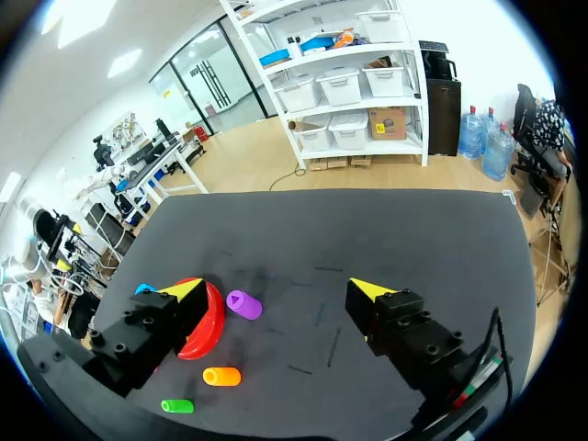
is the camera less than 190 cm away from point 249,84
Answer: No.
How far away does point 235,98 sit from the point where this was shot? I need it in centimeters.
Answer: It's 335.0 cm away.
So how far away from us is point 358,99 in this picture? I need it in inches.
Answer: Maybe 41.8 in.
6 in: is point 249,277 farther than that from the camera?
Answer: Yes.
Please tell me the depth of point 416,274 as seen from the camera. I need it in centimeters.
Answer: Roughly 22.3 cm from the viewpoint.
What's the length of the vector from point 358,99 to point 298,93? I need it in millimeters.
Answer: Approximately 425 mm.
